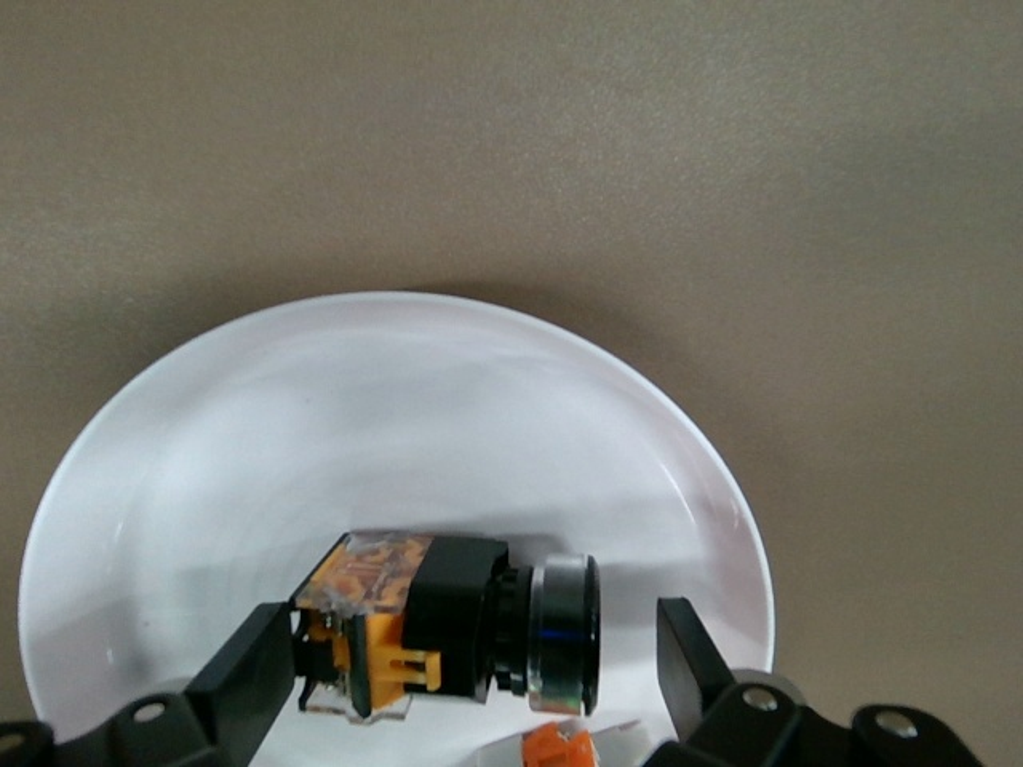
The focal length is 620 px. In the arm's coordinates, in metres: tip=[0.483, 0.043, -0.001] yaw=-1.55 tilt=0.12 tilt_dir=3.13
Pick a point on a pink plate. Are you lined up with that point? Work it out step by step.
Pink plate: at (398, 414)
Spot straight below the gripper: (474, 611)
Offset right in the picture ≈ -0.018 m
Offset up in the picture ≈ 0.054 m
Picture right, in the arm's axes = (cos(yaw), sin(yaw)) = (cos(-1.55), sin(-1.55)) = (0.021, -1.000)
Picture up, in the arm's axes = (-sin(yaw), cos(yaw)) = (1.000, 0.021)
Move = offset right * picture right + offset up * picture up = -0.018 * (0.021, -1.000) + 0.054 * (1.000, 0.021) = (0.054, 0.019) m
Goal = tip + move = (0.483, 0.043) + (0.054, 0.019) = (0.537, 0.062) m
Length of the move = sqrt(0.054^2 + 0.019^2) = 0.057 m
Lined up (within 0.02 m)? 0.057 >= 0.02, so no
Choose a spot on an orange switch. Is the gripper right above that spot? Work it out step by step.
Orange switch: at (432, 623)
Spot straight below the gripper: (474, 611)
Offset right in the picture ≈ -0.008 m
Offset up in the picture ≈ 0.017 m
Picture right, in the arm's axes = (cos(yaw), sin(yaw)) = (cos(-1.55), sin(-1.55)) = (0.021, -1.000)
Picture up, in the arm's axes = (-sin(yaw), cos(yaw)) = (1.000, 0.021)
Move = offset right * picture right + offset up * picture up = -0.008 * (0.021, -1.000) + 0.017 * (1.000, 0.021) = (0.017, 0.008) m
Goal = tip + move = (0.483, 0.043) + (0.017, 0.008) = (0.500, 0.051) m
Length of the move = sqrt(0.017^2 + 0.008^2) = 0.019 m
Lined up (within 0.02 m)? 0.019 < 0.02, so yes
